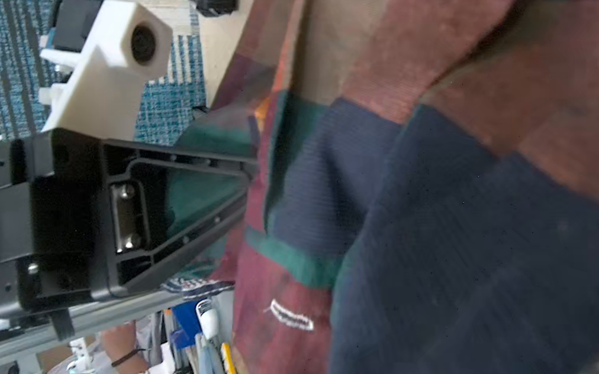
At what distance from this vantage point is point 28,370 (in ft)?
2.744

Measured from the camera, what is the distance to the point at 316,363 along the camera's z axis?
12.6 centimetres

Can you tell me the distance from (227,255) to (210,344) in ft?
2.005

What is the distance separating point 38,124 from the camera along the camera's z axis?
60.2 centimetres

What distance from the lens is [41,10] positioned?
1.842 ft

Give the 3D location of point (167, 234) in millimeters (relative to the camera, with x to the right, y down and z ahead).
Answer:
(-59, 20, 196)

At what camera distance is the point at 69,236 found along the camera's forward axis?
7.06 inches

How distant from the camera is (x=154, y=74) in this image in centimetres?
23.3

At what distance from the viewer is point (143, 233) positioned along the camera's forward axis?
7.49 inches

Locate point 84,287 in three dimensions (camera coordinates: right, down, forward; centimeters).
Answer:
(-8.8, 3.9, 18.4)

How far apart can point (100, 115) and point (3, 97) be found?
46.4cm

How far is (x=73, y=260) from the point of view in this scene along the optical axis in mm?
182

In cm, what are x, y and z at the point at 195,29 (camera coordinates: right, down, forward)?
(-16.0, -23.5, 64.8)

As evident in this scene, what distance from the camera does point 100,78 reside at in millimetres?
214

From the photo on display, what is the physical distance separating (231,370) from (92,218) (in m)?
0.568
